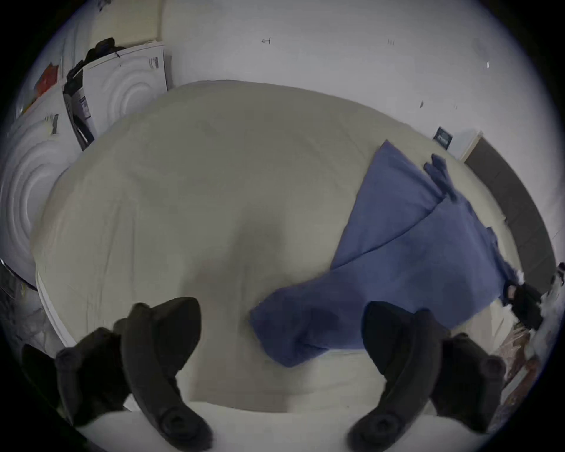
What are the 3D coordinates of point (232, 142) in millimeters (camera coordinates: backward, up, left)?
(-254, 144, 87)

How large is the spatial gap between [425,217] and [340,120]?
0.351m

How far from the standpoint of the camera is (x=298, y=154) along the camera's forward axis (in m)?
0.249

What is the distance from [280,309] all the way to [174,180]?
0.684 ft

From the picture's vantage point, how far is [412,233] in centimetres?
18.6

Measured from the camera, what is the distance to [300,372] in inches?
4.23

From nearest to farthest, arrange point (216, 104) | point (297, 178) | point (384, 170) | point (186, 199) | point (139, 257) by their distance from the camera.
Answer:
1. point (139, 257)
2. point (186, 199)
3. point (297, 178)
4. point (384, 170)
5. point (216, 104)

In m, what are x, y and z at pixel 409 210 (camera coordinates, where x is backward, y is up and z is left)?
(-0.210, 0.025, -0.196)

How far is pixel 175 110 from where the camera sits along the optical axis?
355 mm

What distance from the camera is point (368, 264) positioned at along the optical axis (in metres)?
0.158

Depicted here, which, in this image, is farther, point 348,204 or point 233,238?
point 348,204

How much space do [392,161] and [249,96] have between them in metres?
0.499

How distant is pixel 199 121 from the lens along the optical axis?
303 mm

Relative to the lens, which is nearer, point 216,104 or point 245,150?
point 245,150

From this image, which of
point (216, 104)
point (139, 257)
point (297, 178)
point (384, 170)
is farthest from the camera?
point (216, 104)

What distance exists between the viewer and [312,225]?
0.178m

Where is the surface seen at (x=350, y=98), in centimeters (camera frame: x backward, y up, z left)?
(-72.8, 74.5, -39.2)

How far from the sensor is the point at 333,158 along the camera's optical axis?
0.840ft

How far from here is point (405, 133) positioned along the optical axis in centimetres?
53.9

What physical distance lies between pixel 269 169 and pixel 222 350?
0.711 ft

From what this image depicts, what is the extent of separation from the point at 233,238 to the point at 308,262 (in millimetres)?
77

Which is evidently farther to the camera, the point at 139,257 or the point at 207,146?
the point at 207,146

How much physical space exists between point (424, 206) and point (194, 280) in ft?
1.155
